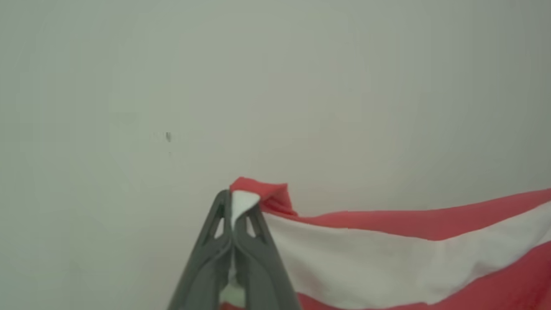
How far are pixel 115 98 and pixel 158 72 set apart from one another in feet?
0.155

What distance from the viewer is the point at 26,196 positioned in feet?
0.679

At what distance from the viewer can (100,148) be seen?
0.761 ft

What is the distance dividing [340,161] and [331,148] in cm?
2.6

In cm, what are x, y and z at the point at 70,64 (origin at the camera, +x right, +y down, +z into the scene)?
(-15.2, -6.9, 21.3)

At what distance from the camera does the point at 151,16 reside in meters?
0.241

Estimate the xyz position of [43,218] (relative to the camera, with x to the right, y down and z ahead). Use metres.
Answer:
(-0.187, 0.050, 0.215)

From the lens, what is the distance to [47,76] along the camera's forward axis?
206 millimetres

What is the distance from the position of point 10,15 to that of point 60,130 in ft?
0.274

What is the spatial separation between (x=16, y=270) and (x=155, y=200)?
0.549ft

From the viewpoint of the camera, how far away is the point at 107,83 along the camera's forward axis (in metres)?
0.228

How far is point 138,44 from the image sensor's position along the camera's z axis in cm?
23.7

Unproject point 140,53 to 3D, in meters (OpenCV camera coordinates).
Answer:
(-0.107, -0.082, 0.239)

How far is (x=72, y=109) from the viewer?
0.217m

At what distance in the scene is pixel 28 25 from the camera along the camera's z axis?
197mm

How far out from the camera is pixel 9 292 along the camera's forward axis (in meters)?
0.206

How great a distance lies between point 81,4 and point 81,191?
5.78 inches

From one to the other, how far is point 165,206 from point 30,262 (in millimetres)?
166
